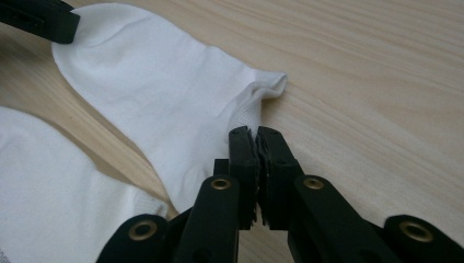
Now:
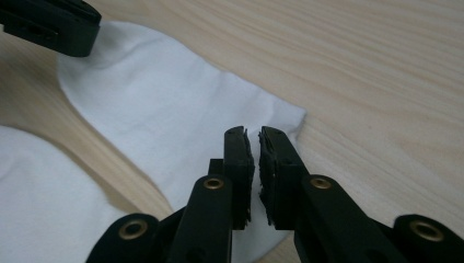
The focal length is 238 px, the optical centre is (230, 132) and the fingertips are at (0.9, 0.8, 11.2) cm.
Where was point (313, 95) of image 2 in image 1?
[294, 66]
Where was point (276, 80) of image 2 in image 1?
[259, 53]
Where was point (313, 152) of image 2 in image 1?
[293, 119]
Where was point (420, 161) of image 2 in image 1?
[397, 122]
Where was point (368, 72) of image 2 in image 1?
[348, 42]
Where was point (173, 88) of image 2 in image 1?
[160, 63]
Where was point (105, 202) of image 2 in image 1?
[93, 169]
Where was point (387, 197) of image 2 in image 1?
[365, 157]
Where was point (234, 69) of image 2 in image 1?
[219, 44]
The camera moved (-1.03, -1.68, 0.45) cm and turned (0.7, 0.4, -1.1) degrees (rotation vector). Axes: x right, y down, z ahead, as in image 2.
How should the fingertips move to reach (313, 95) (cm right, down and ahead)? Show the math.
In image 1: (294, 66)
Lens distortion: small
Without the rotation = (294, 66) rotated by (-0.7, -0.4, 1.1) degrees = (293, 70)
Disparity in y = 70 - 95 = -25 px
Pixels from centre = 70 - 132 = -62 px
Depth = (focal length * move down - pixels from centre * move ahead) / disparity = (238 * (-1.68) - (-62) * 0.45) / (-25) = (-399.84 - (-27.9)) / (-25) = -371.94 / (-25) = 14.9 cm
Right of the camera = (x - centre x) * depth / focal length = (313 - 230) * 14.9 / 238 = 5.2 cm
Down from the camera = (y - centre y) * depth / focal length = (95 - 132) * 14.9 / 238 = -2.3 cm
From the fingertips = (right, down, depth) - fingertips = (5.2, -2.3, 14.9) - (0.9, 0.8, 11.2) = (4.3, -3.1, 3.7) cm
If I closed now, would that point be between the fingertips? no
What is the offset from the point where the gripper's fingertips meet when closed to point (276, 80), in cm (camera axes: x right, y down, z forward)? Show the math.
In image 1: (259, 53)
Lens distortion: small
Without the rotation = (259, 53) rotated by (-0.7, -0.4, 1.1) degrees = (259, 57)
Disparity in y = 57 - 80 = -23 px
Pixels from centre = 57 - 132 = -75 px
Depth = (focal length * move down - pixels from centre * move ahead) / disparity = (238 * (-1.68) - (-75) * 0.45) / (-23) = (-399.84 - (-33.75)) / (-23) = -366.09 / (-23) = 15.9 cm
Right of the camera = (x - centre x) * depth / focal length = (276 - 230) * 15.9 / 238 = 3.1 cm
Down from the camera = (y - centre y) * depth / focal length = (80 - 132) * 15.9 / 238 = -3.5 cm
From the fingertips = (right, down, depth) - fingertips = (3.1, -3.5, 15.9) - (0.9, 0.8, 11.2) = (2.2, -4.3, 4.7) cm
If I closed now, would that point be between the fingertips? no
